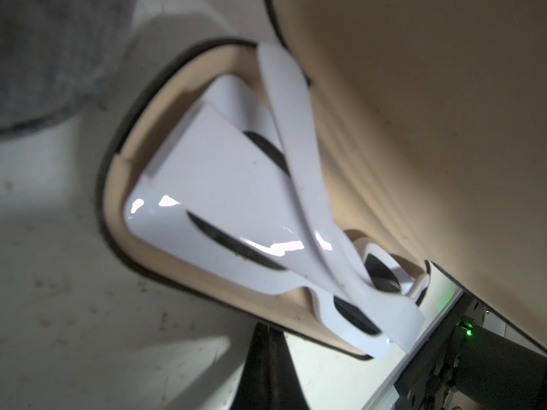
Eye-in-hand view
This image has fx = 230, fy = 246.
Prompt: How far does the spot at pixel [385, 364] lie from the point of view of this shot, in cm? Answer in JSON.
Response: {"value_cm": 18.0}

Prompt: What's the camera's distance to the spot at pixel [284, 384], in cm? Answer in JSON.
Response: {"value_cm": 6.5}

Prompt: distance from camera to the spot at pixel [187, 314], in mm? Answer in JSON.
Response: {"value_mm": 77}

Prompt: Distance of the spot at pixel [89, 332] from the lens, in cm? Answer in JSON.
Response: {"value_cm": 6.1}

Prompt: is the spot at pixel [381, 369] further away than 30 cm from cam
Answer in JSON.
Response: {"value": false}

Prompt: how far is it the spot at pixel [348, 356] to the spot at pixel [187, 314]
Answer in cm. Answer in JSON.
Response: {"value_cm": 11.3}

